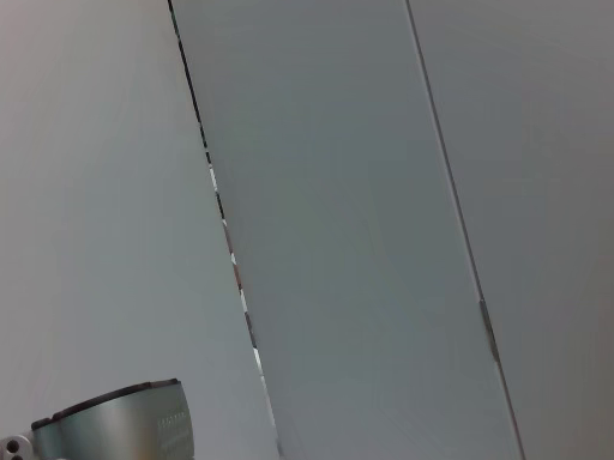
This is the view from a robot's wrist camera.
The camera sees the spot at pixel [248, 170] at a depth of 81.9 cm.
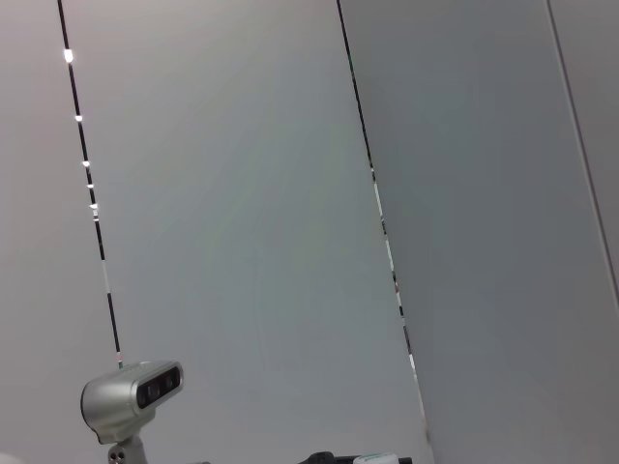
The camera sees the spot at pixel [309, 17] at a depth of 88.9 cm.
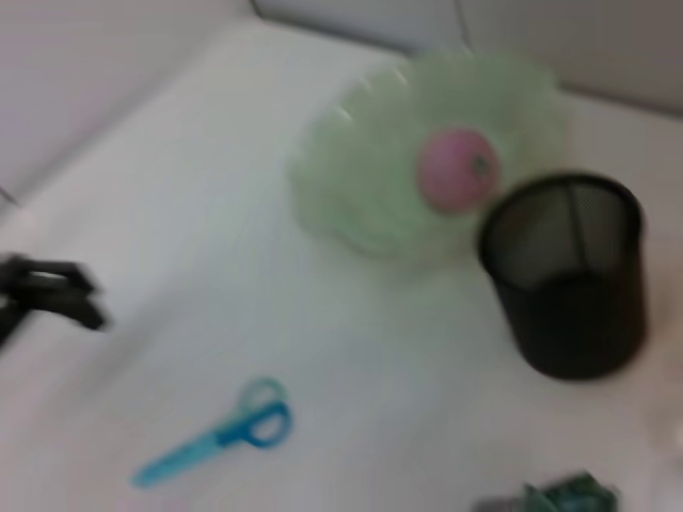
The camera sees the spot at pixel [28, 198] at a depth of 81.0 cm.
